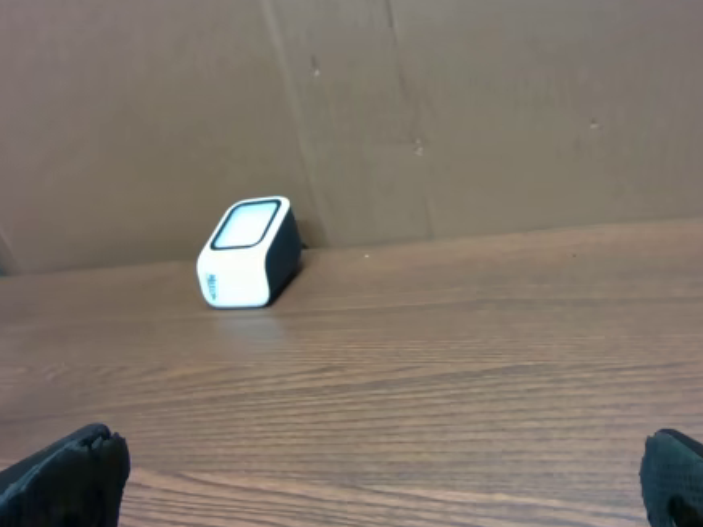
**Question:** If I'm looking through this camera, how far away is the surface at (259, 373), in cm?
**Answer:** Depth: 47.1 cm.

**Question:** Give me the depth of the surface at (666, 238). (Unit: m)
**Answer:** Close to 0.506 m.

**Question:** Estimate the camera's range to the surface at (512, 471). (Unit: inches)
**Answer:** Roughly 12.0 in.

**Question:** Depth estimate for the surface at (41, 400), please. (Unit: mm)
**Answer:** Estimated at 525 mm.

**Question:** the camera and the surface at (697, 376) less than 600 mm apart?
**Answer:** yes

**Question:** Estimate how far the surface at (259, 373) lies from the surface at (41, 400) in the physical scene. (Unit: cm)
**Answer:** Close to 22.7 cm.

